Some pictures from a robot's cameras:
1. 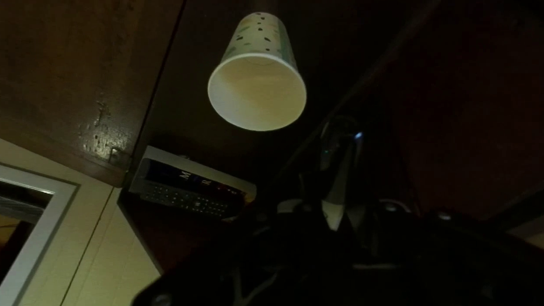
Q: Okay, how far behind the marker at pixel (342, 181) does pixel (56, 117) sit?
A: Pixel (56, 117) is 12.9 in farther back.
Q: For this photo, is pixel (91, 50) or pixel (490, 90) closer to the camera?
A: Pixel (490, 90) is closer to the camera.
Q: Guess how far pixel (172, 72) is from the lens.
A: Roughly 16.1 in from the viewpoint.
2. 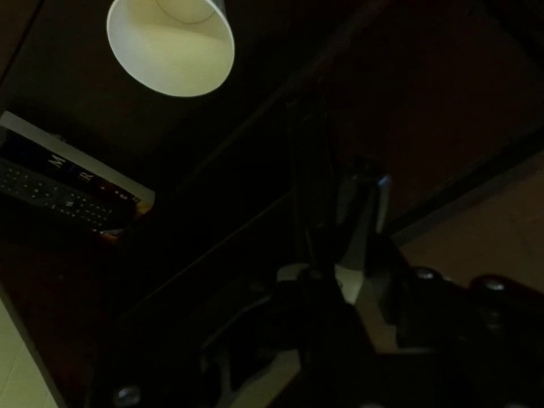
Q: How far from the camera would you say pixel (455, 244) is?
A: It's roughly 9.7 in from the lens.
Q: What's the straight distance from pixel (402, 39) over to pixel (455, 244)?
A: About 7.3 in apart.
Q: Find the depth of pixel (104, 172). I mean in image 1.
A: 21.7 in.
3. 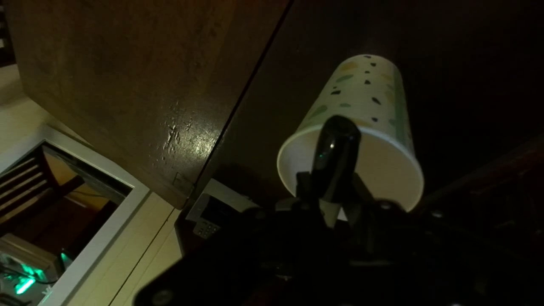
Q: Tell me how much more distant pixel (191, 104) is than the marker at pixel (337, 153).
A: Around 8.6 in deeper.
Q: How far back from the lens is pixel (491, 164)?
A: 10.9 in, roughly.
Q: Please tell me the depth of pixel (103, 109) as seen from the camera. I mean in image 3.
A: I'd say 17.5 in.
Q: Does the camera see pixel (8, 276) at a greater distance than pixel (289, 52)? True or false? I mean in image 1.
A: true
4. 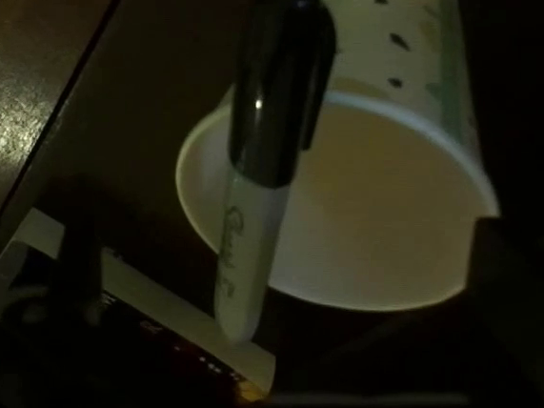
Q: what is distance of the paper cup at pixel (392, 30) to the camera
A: 8.0 in, roughly.
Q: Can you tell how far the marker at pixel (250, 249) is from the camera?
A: It's 7.5 in away.
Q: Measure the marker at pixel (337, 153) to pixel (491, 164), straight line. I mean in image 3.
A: Best guess: 8.3 in.
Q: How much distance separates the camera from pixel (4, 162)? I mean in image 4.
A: Around 16.1 in.
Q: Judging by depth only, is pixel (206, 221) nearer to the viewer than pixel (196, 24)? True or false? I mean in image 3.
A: false
